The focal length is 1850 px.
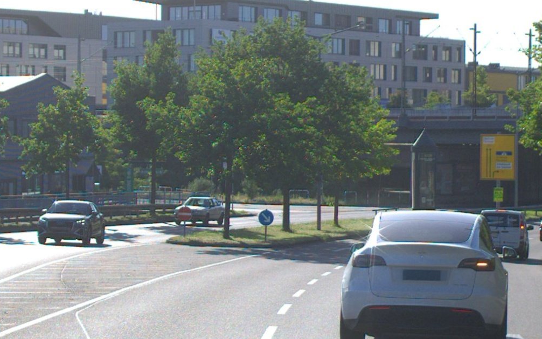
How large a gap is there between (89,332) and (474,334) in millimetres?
5628

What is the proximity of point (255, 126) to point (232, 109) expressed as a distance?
54.3 inches

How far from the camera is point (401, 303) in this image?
1994 cm

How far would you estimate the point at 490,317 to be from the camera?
65.2 feet

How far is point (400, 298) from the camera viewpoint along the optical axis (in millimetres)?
19972

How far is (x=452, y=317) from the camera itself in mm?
19840

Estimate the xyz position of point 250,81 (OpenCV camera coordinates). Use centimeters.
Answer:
(-80, -333, 7079)

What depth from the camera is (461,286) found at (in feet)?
65.4

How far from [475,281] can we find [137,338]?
4.77 meters

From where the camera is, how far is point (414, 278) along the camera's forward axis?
20.1 meters

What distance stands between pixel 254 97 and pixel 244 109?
1134mm

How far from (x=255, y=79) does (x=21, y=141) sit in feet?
32.2

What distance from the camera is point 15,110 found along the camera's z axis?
73.3 metres

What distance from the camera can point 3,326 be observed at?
23.9 m

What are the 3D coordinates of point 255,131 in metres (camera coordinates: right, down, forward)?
(-0.59, -1.41, 69.91)

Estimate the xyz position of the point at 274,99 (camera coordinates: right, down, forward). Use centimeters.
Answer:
(13, -265, 7055)

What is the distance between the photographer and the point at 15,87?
246ft
